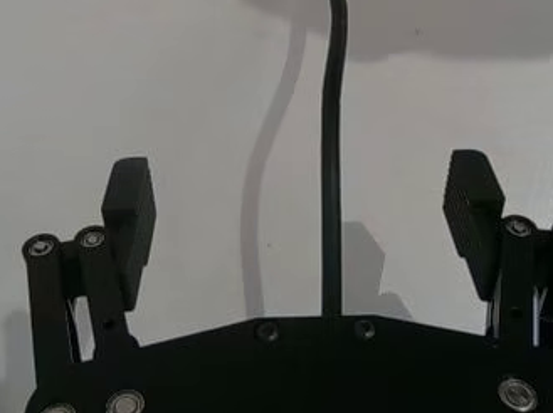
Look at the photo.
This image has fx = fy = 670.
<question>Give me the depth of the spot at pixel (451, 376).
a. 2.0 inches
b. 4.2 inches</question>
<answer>b</answer>
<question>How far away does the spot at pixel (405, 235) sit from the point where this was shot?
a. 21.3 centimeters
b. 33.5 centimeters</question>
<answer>a</answer>
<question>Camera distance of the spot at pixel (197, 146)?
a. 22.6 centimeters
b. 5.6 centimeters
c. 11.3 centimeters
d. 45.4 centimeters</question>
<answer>a</answer>
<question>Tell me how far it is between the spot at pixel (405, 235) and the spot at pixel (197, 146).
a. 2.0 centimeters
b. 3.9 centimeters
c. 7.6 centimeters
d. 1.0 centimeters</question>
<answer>c</answer>
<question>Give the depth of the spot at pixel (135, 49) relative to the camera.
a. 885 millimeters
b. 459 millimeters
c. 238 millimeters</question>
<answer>c</answer>
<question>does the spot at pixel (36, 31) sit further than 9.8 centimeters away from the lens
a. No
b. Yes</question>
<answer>b</answer>
